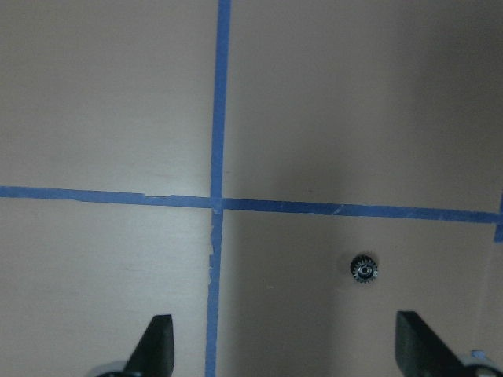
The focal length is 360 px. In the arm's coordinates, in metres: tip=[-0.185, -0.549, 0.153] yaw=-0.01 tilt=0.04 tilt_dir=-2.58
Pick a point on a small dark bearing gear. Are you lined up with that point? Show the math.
Small dark bearing gear: at (364, 267)
Spot straight below the gripper: (275, 232)
Gap right in the picture ≈ 0.076 m
Gap up in the picture ≈ -0.030 m
Picture right, in the arm's axes = (cos(yaw), sin(yaw)) = (cos(-0.01), sin(-0.01)) = (1.000, -0.010)
Picture up, in the arm's axes = (-sin(yaw), cos(yaw)) = (0.010, 1.000)
Move = gap right × picture right + gap up × picture up = 0.076 × (1.000, -0.010) + (-0.030) × (0.010, 1.000) = (0.076, -0.031) m
Target = tip + move = (-0.185, -0.549) + (0.076, -0.031) = (-0.109, -0.580) m
Length of the move = √(0.076² + (-0.031)²) = 0.082 m
Lined up (within 0.02 m)? 0.082 ≥ 0.02, so no
